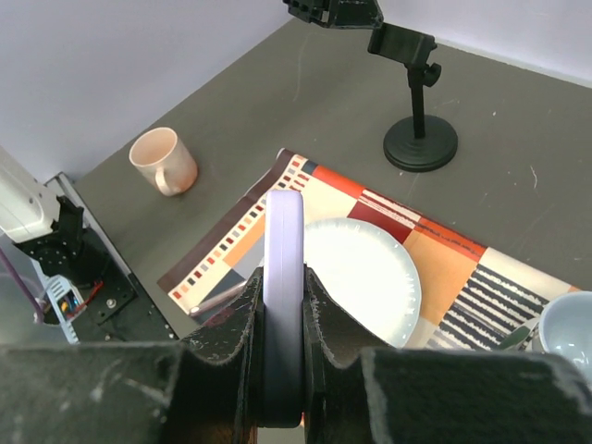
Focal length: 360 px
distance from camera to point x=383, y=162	57.8cm.
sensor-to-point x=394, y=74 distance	68.5cm.
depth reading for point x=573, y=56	57.9cm.
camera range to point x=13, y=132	67.8cm.
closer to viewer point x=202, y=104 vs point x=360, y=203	Point x=360, y=203.
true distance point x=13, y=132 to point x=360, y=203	66.1cm.
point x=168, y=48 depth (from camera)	78.0cm.
